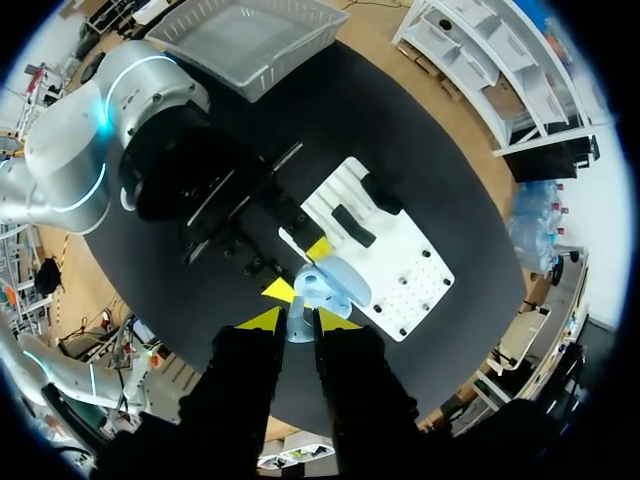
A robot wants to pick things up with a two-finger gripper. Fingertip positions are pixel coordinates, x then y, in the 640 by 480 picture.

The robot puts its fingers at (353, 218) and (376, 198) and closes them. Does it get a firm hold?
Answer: No

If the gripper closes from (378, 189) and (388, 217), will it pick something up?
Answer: No

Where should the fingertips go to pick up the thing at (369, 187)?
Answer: [[365, 207], [384, 185]]

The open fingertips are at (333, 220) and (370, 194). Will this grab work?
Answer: No

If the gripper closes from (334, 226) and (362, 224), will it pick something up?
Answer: No

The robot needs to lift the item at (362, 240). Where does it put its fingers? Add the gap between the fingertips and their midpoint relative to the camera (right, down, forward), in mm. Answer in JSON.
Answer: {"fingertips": [[339, 236], [358, 215]], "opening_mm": 41, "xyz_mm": [59, -11, 293]}

